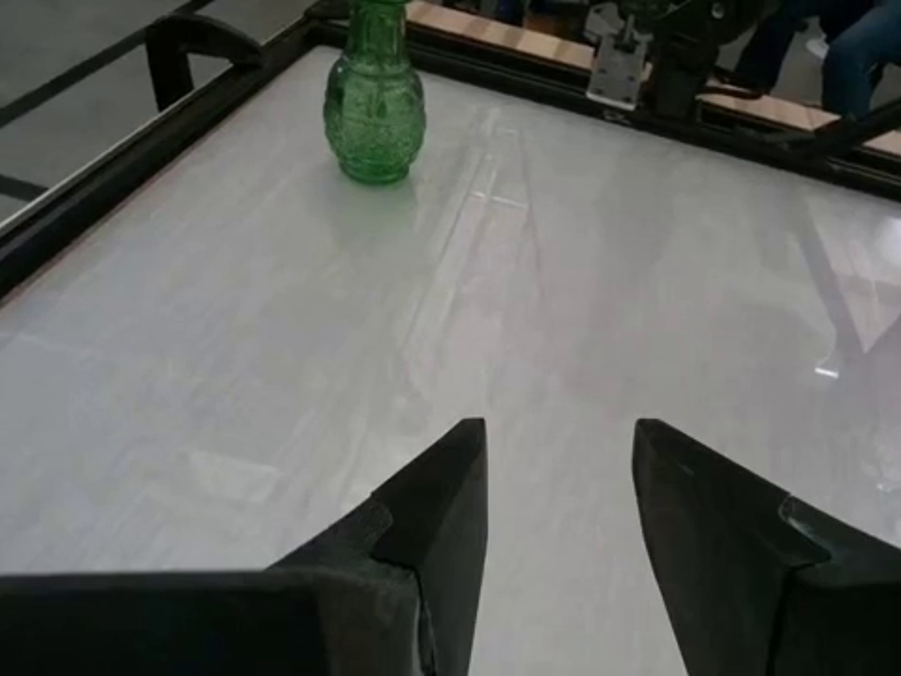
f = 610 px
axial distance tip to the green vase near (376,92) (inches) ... 13.9
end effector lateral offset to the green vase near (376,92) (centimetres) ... 10.0 left
